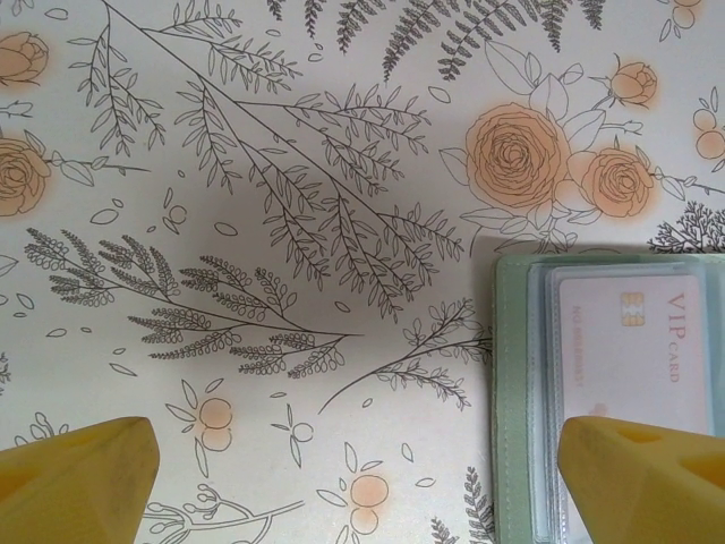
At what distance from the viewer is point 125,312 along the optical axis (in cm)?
14.5

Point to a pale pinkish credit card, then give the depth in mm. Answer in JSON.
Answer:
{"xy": [630, 340], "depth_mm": 149}

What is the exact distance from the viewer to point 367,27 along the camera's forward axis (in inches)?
6.25

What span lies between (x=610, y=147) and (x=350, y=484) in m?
0.155

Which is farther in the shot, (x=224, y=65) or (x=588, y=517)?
(x=224, y=65)

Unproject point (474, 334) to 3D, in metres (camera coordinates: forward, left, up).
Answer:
(0.157, -0.038, -0.022)

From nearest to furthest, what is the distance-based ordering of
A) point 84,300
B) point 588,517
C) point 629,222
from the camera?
point 588,517 → point 84,300 → point 629,222

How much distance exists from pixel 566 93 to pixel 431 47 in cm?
5.5

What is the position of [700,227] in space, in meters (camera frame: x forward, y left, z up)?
(0.168, -0.129, 0.018)

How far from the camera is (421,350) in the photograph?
15.4 centimetres

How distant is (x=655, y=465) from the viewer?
7.1cm

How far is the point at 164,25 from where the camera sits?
0.151 metres

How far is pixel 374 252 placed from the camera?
0.155m

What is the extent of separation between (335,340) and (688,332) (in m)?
0.123

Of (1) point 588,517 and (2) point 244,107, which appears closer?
(1) point 588,517

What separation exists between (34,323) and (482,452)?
0.156m

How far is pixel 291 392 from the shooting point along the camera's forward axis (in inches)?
5.86

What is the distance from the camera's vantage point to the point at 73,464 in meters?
0.064
